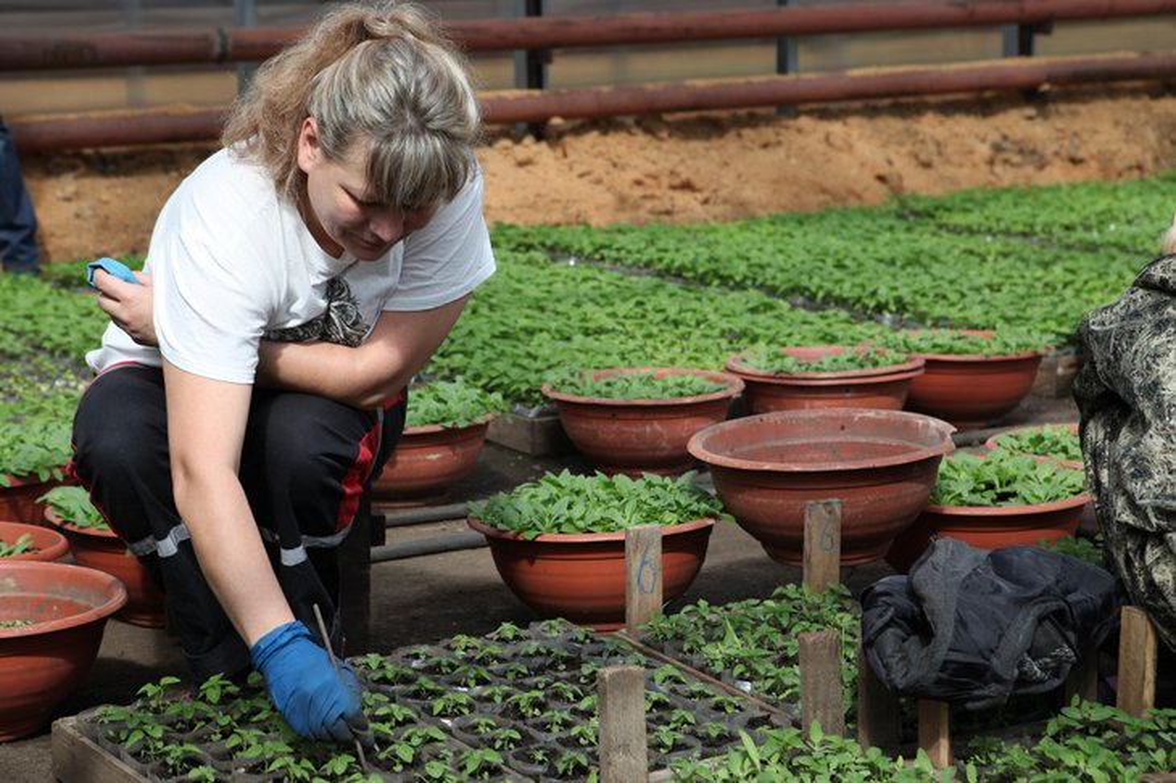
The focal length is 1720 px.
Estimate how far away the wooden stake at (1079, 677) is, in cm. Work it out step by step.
Opposite edges: (1090, 653), (1090, 701)
Actual size ≈ 9.6 cm
Size in the image = 701 - 653 = 48 px
Distance = focal length × actual size / size in the image = 1720 × 9.6 / 48 = 344.0 cm
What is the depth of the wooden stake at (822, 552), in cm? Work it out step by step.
Opposite edges: (823, 499), (820, 592)
Actual size ≈ 21.8 cm
Size in the image = √((823 - 820)² + (592 - 499)²) = 93 px
Distance = focal length × actual size / size in the image = 1720 × 21.8 / 93 = 403.2 cm
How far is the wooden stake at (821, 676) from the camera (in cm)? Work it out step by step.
Opposite edges: (819, 631), (824, 734)
Actual size ≈ 19.3 cm
Size in the image = √((824 - 819)² + (734 - 631)²) = 103 px
Distance = focal length × actual size / size in the image = 1720 × 19.3 / 103 = 322.3 cm
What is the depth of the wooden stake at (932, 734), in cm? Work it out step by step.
Opposite edges: (932, 700), (935, 767)
Actual size ≈ 12.6 cm
Size in the image = √((935 - 932)² + (767 - 700)²) = 67 px
Distance = focal length × actual size / size in the image = 1720 × 12.6 / 67 = 323.5 cm
